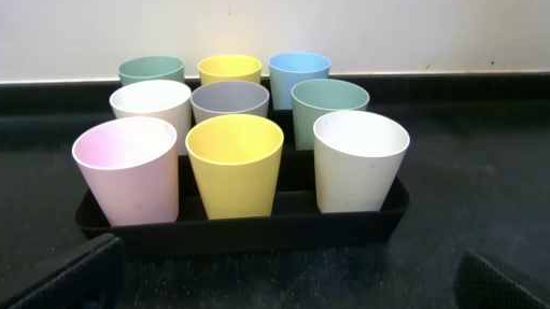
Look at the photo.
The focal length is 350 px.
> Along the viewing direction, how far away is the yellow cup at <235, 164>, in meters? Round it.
0.23 m
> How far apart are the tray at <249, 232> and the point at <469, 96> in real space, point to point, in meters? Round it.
0.43 m
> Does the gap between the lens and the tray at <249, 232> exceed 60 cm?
no
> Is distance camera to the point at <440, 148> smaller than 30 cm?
no
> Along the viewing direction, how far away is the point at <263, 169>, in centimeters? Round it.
25 cm
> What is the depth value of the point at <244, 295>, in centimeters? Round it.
25 cm
